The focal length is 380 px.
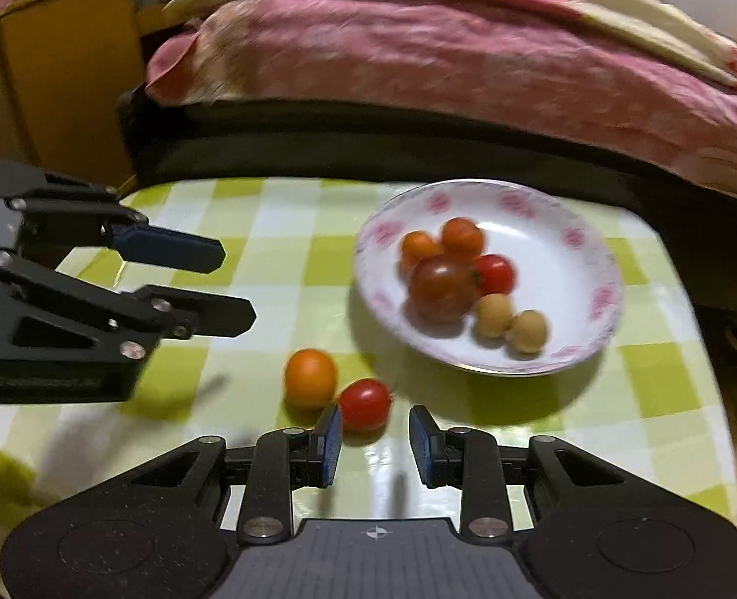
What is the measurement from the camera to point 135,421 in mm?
201

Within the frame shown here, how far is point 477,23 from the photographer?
0.263 m

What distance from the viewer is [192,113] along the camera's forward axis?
365mm

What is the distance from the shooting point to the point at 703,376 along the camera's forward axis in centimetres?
19.2

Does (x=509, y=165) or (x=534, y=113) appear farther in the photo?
(x=509, y=165)

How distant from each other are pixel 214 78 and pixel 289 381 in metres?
0.315

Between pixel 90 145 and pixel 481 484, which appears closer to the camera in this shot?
pixel 481 484

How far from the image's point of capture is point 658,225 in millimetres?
310

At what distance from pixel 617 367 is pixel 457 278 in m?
0.124

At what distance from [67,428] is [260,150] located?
0.302 meters

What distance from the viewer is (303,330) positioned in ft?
0.815

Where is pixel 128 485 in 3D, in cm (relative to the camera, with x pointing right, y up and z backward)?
(-4.7, -3.5, -5.8)

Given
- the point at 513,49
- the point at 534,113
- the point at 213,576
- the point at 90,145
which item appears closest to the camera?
the point at 213,576

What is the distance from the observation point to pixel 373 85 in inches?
11.86

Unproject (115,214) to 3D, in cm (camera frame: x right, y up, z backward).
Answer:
(-11.2, 3.9, -14.2)

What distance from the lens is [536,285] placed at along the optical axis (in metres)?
0.253

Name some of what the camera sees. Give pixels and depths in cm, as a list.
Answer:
- large dark tomato (440, 282): 21.7 cm
- pink flowered quilt (480, 59): 27.0 cm
- red tomato (363, 403): 18.9 cm
- orange fruit (309, 378): 19.8 cm
- white plate (563, 272): 25.5 cm
- green-and-white checked table (283, 245): 30.4 cm

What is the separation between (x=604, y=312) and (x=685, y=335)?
0.093 meters
